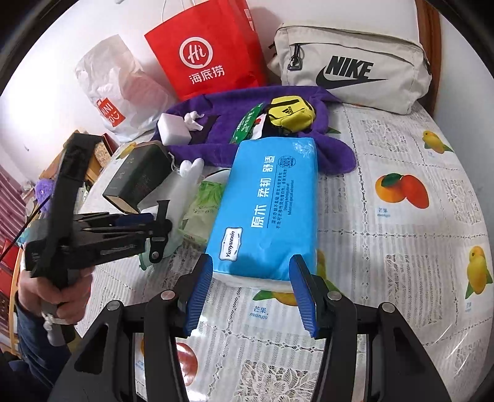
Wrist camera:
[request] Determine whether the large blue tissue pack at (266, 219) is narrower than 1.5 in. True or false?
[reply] false
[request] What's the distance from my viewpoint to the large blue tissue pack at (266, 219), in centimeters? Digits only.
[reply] 14.6
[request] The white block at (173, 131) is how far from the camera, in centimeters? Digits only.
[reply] 30.3
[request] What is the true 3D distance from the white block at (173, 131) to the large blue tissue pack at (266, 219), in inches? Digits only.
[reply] 10.4
